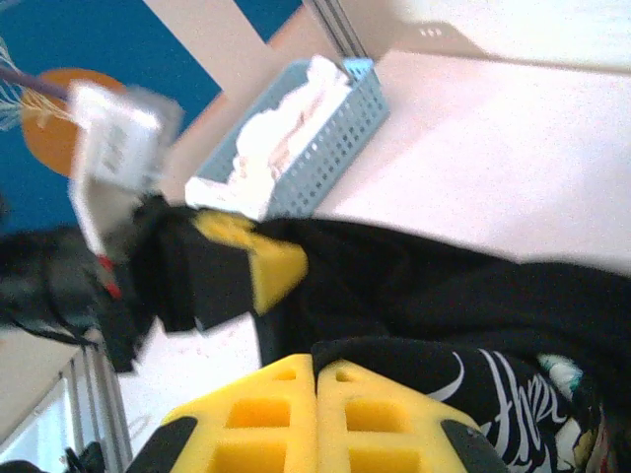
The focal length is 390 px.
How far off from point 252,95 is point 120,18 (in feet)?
0.731

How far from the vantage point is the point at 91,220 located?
0.185m

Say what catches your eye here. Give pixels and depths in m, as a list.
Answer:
- shirt [463,297]: 0.234 m

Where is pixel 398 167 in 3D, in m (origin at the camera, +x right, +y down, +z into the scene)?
(0.112, -0.091, 0.507)

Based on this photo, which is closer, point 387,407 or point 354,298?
point 387,407

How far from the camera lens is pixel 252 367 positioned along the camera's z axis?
45.9 cm

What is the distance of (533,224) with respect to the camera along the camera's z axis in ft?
1.203

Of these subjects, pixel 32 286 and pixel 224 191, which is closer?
pixel 32 286

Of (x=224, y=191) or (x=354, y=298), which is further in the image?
(x=224, y=191)

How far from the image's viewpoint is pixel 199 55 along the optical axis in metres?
0.605

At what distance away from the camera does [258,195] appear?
475 millimetres

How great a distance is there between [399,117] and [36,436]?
0.763 metres

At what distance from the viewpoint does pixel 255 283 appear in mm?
201

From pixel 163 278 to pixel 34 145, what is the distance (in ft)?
1.577

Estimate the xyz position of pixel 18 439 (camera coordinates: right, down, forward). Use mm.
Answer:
(-497, 343, 648)

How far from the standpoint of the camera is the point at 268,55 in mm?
664

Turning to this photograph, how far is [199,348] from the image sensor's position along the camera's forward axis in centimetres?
52.6

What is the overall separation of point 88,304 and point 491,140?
17.08 inches
